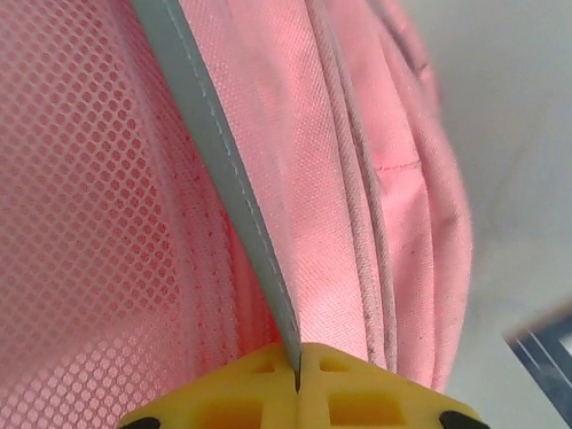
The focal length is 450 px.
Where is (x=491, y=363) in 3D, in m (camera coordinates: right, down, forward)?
(0.139, 0.100, 0.304)

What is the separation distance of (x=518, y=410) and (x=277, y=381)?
31.1cm

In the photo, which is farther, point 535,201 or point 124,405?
point 535,201

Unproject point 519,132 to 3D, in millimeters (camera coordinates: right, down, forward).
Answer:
(165, -58, 313)

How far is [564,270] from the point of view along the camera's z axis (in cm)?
33.3

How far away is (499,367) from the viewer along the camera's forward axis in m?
0.308

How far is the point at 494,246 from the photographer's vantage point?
304mm

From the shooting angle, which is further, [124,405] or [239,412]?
[124,405]

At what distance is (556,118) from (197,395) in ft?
1.146

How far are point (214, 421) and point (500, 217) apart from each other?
28.4 centimetres

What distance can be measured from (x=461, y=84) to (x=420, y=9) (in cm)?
5.5

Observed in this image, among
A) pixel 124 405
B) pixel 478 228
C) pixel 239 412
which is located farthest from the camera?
pixel 478 228

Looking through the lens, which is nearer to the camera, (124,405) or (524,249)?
(124,405)

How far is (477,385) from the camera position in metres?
0.300

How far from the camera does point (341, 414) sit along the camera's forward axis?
0.238 ft

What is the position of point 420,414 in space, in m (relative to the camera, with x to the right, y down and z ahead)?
(0.019, 0.029, 0.065)

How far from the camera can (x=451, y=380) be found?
11.43 inches

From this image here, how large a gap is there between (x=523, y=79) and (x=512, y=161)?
2.35 inches

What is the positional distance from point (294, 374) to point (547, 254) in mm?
312

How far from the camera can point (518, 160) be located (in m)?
0.313

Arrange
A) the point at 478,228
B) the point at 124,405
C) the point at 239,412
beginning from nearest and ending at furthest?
the point at 239,412 < the point at 124,405 < the point at 478,228

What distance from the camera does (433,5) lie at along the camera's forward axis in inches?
11.05

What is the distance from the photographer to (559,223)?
331mm
